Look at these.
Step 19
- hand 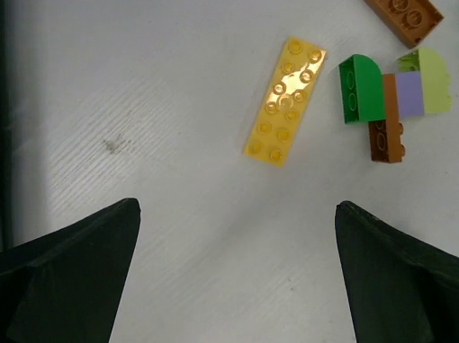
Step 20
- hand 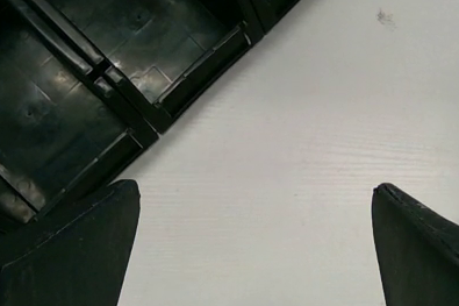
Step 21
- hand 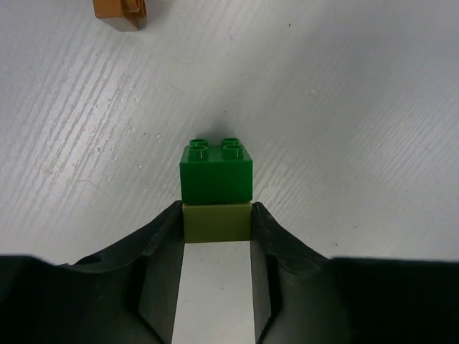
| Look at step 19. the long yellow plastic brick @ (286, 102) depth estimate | 0.266 meters |
